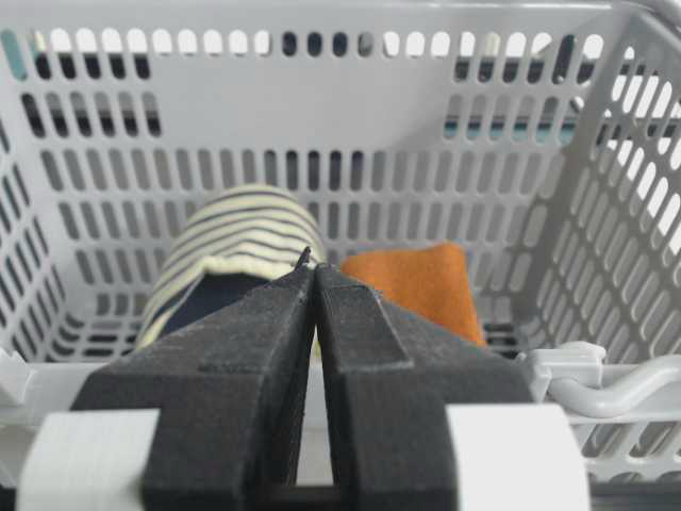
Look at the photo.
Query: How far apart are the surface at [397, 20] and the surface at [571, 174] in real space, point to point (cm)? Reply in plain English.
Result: Estimated: 17.3 cm.
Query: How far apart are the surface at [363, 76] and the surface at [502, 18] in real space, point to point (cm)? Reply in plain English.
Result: Estimated: 8.8 cm.
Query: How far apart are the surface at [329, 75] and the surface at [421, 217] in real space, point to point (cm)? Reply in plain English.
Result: Estimated: 13.7 cm.
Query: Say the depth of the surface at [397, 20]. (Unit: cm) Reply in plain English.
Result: 38.6 cm from the camera.
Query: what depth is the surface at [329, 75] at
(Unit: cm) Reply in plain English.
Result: 41.6 cm.
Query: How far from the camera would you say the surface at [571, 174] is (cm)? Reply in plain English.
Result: About 47.0 cm.
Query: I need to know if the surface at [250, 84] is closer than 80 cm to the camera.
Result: yes
